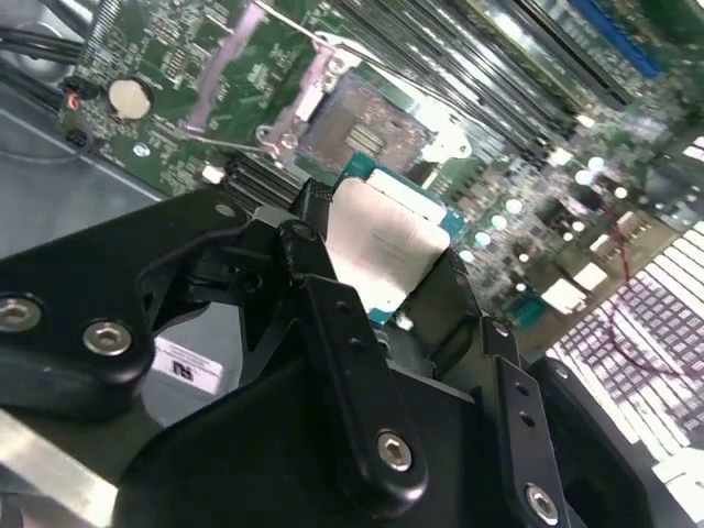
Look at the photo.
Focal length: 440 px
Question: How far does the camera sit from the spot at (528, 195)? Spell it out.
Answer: Twenty-six centimetres

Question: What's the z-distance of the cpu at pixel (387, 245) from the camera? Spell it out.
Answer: Fifteen centimetres

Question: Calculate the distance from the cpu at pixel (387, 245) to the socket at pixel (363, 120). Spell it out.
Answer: Eleven centimetres

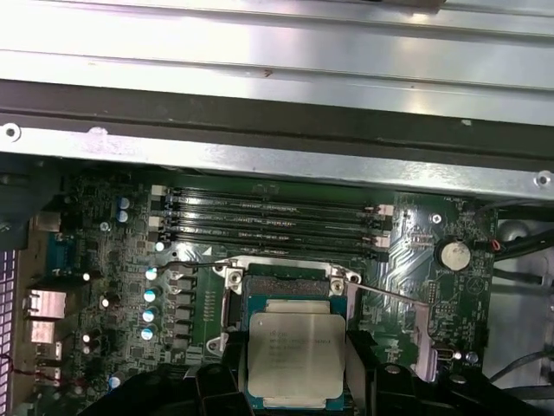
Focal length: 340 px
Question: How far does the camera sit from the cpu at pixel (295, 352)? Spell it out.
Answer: Fifteen centimetres

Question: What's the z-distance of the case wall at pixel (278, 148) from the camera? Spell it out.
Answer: Nine centimetres

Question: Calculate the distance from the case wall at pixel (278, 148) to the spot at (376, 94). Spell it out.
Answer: Twenty-one centimetres

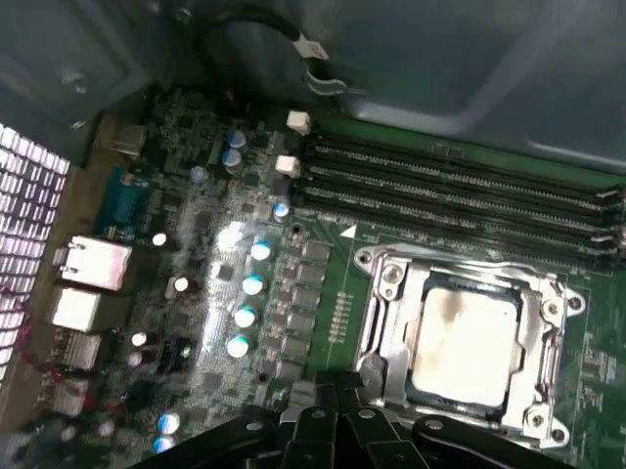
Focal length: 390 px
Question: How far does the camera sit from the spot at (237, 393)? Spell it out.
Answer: Seventeen centimetres

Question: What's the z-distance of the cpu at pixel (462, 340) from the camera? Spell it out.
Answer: Sixteen centimetres

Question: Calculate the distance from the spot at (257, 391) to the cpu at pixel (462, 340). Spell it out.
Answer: Nine centimetres

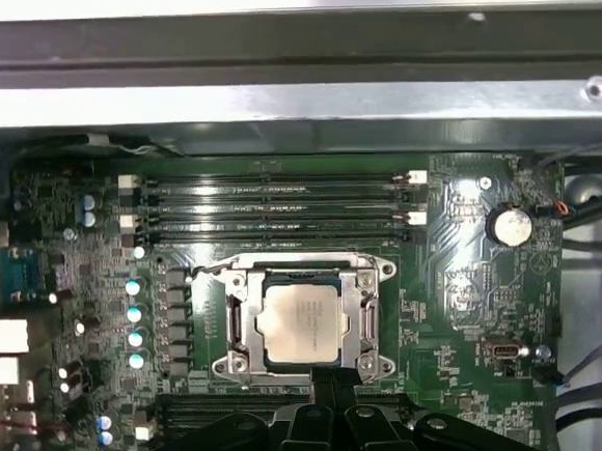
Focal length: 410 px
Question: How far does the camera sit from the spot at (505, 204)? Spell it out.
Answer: Twenty-two centimetres

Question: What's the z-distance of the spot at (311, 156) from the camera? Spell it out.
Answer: Twenty-two centimetres

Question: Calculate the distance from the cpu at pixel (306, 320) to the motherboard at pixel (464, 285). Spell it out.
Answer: Nine centimetres

